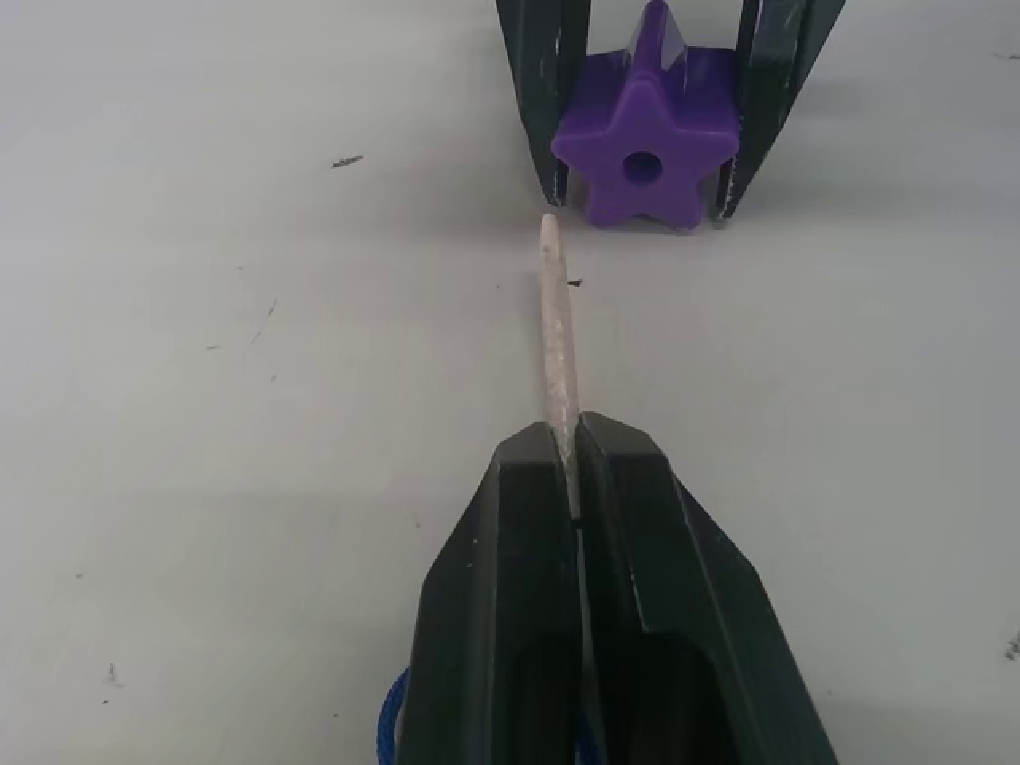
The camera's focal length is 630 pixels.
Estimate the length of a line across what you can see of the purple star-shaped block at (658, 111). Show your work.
Actual span: about 3.8 cm
Endpoints: (599, 226), (691, 47)
Span in the image = sqrt((691 - 599)^2 + (226 - 47)^2) = 201 px
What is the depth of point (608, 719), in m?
0.069
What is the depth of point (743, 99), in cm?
10.9
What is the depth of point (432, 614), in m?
0.063
